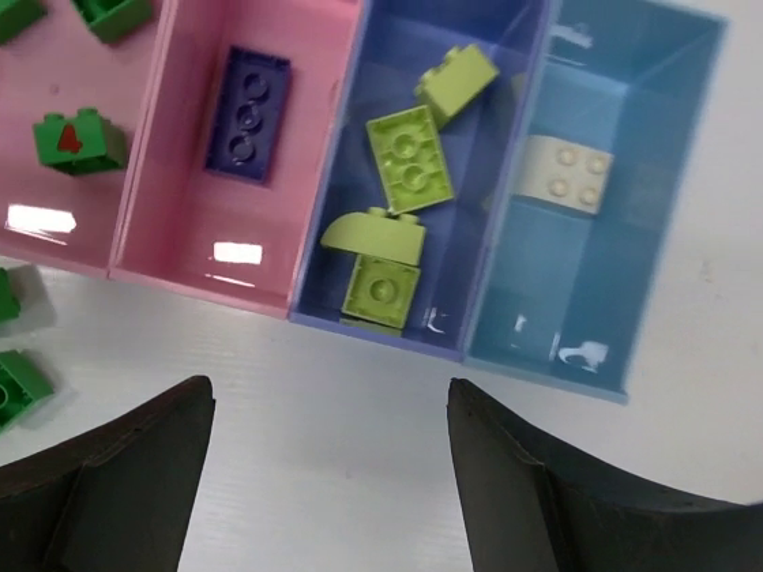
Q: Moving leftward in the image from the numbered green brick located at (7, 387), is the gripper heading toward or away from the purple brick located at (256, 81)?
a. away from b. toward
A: a. away from
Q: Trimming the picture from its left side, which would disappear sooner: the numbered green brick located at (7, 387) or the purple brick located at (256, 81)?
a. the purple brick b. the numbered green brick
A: b. the numbered green brick
